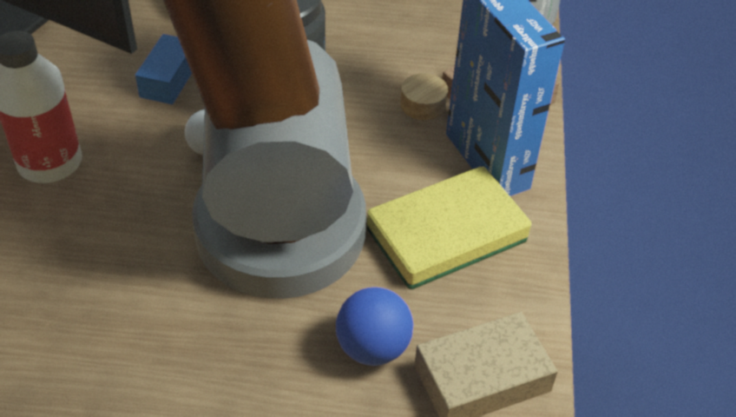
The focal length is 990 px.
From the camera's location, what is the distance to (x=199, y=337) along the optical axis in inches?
29.23

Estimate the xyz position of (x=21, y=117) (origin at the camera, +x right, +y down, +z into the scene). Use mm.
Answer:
(-276, -72, 785)

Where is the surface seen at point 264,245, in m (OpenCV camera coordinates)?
(-0.080, 0.028, 0.759)

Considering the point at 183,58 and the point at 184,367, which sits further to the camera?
the point at 183,58

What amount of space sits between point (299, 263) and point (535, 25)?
0.252 metres

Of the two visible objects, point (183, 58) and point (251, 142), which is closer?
point (251, 142)

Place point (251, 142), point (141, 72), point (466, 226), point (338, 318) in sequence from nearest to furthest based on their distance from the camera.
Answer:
point (251, 142), point (338, 318), point (466, 226), point (141, 72)

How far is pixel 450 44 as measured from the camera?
98.2cm

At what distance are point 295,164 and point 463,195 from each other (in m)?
0.193

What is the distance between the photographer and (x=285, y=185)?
2.252ft

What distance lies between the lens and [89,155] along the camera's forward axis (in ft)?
2.837

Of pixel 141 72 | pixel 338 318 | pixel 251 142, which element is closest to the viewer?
pixel 251 142

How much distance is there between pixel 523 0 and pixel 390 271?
236mm

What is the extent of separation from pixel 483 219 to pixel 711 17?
70.18 inches

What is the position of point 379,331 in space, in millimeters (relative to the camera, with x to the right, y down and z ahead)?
(8, 86, 692)

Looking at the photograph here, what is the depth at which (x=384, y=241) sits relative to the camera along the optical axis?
79.0 cm

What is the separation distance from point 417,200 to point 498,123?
3.57 inches

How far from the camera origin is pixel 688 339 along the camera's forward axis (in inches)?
68.40

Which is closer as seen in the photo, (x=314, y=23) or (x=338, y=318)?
(x=338, y=318)

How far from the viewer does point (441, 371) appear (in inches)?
27.40

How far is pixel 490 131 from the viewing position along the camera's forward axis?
2.664 feet

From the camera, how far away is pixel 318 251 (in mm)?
756

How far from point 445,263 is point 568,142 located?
1.346 meters
